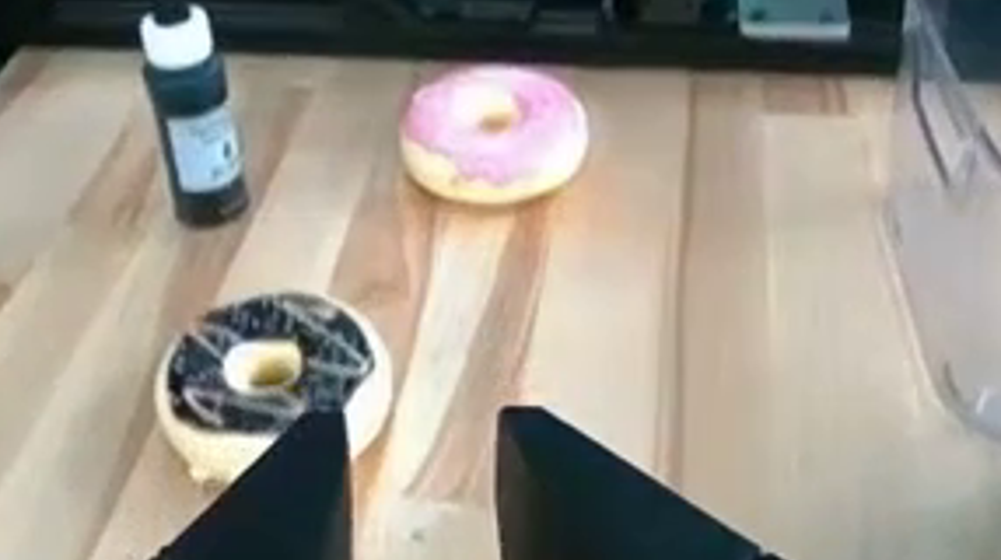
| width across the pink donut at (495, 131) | 7.9cm |
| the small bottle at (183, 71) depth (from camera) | 45.9cm |
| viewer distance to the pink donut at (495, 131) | 50.2cm |
